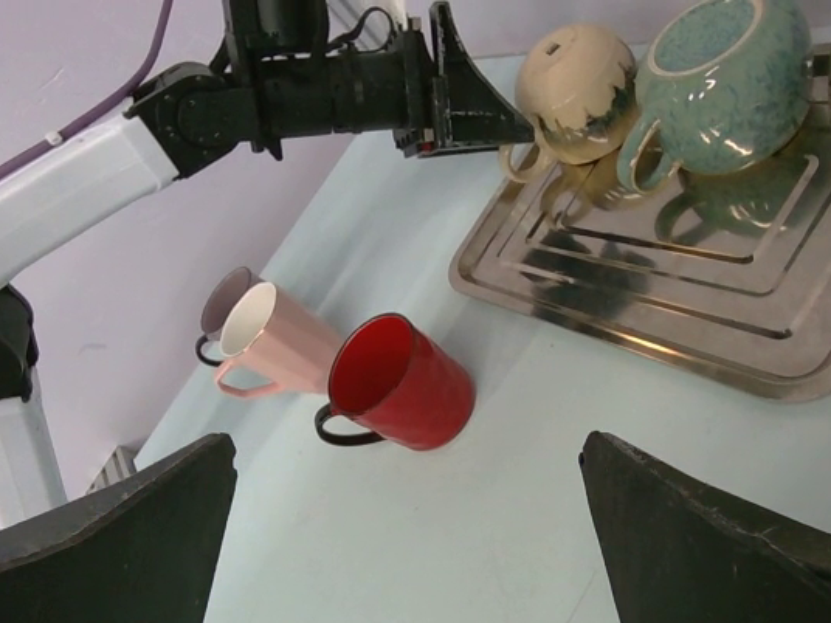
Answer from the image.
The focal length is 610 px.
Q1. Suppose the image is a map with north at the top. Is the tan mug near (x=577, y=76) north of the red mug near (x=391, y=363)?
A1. yes

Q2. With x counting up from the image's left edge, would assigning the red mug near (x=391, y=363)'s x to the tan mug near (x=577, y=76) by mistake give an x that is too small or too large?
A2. too small

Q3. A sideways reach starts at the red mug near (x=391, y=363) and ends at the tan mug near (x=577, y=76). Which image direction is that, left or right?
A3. right

